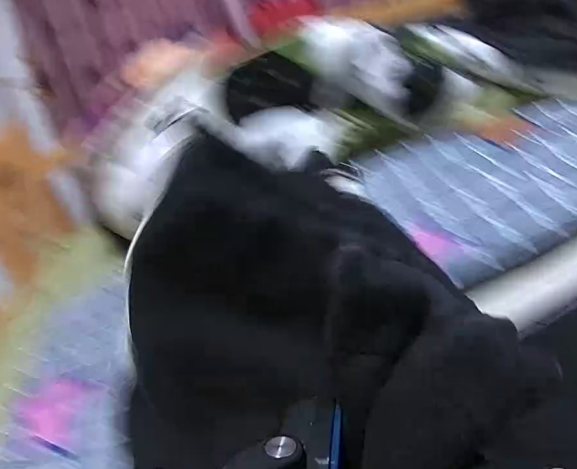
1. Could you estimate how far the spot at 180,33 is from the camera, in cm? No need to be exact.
204 cm, roughly.
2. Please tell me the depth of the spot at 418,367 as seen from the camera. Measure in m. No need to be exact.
Roughly 0.09 m.
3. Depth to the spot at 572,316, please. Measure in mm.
The camera is 219 mm from the spot at 572,316.
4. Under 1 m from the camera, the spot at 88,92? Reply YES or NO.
NO.
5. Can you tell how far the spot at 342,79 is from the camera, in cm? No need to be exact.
Roughly 60 cm.
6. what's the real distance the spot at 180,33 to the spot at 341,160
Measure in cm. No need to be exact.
My estimate is 192 cm.
